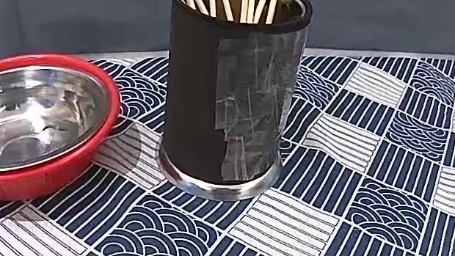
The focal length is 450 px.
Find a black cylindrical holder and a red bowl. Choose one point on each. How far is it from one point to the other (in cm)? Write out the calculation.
Black cylindrical holder: at (233, 72), depth ≈ 31.3 cm
Red bowl: at (45, 178), depth ≈ 33.2 cm
Gap in the image plane ≈ 16.2 cm
Depth gap = 33.2 − 31.3 = 1.9 cm
Distance = √(gap in the image plane² + depth gap²) = √(16.2² + 1.9²) = 16.3 cm
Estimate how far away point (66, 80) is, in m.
0.416
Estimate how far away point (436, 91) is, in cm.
58.3
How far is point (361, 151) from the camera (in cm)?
46.4
